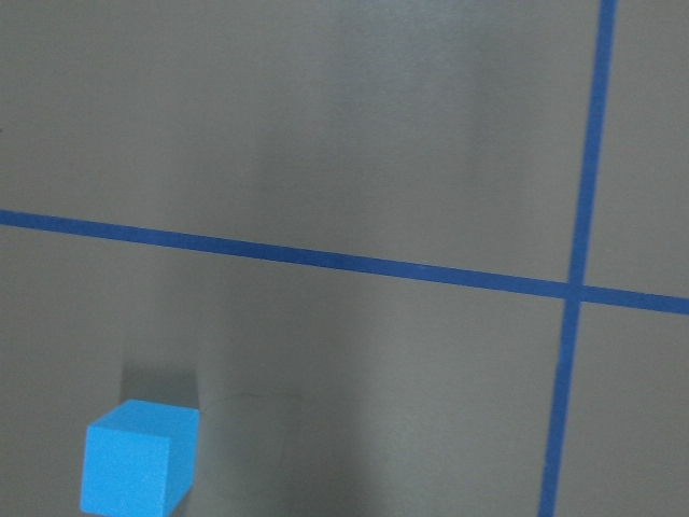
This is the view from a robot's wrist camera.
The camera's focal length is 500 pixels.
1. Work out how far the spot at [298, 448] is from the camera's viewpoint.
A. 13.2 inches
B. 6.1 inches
A.
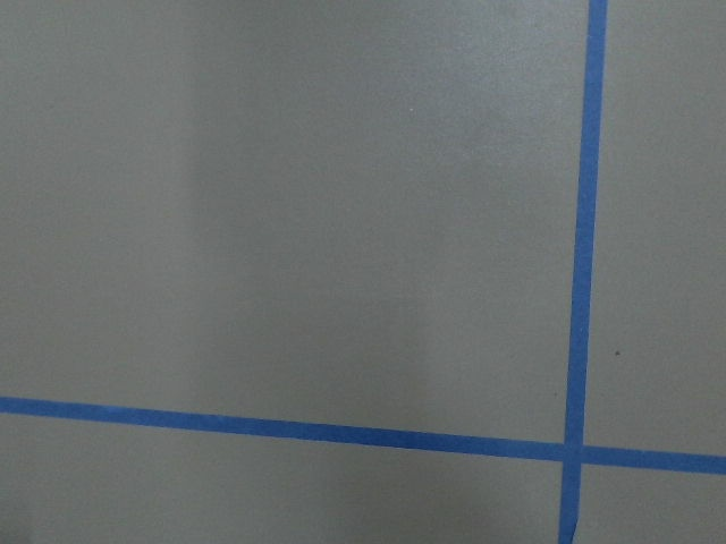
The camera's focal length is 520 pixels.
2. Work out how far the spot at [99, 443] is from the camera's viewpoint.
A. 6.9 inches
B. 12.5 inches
B.
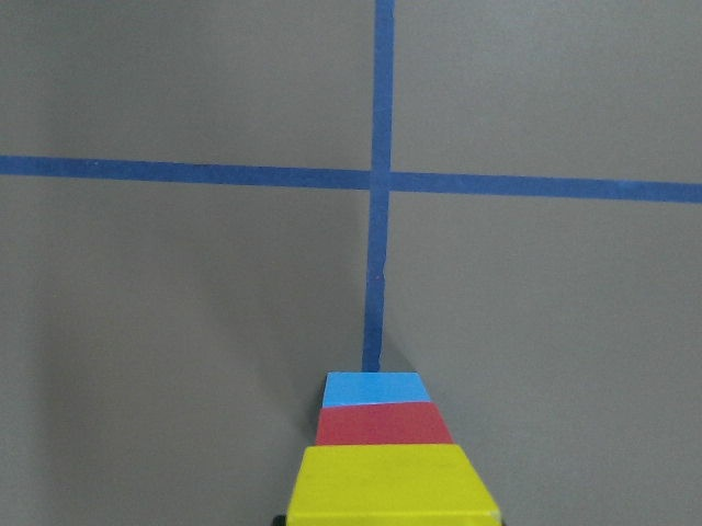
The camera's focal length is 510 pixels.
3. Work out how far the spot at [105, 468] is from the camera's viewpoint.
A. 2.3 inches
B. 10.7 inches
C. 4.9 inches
B.
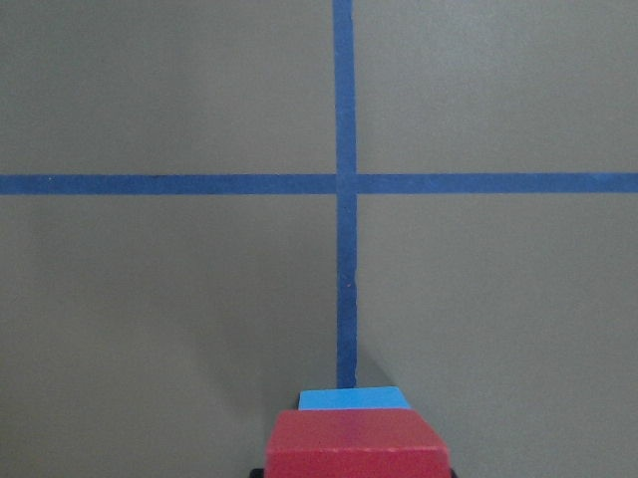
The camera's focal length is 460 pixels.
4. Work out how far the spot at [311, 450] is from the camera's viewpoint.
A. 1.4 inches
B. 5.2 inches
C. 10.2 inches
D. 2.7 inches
B.
